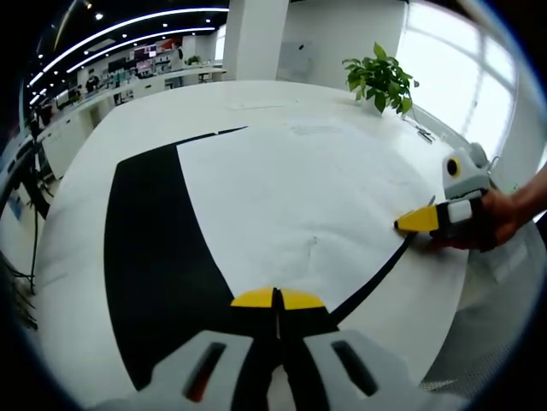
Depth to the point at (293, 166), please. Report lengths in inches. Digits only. 9.0
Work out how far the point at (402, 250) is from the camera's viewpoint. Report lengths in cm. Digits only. 16.1
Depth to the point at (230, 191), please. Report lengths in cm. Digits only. 18.8
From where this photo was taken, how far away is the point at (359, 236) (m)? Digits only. 0.159
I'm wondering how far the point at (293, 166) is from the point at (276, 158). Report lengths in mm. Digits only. 27
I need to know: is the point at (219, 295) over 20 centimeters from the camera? no
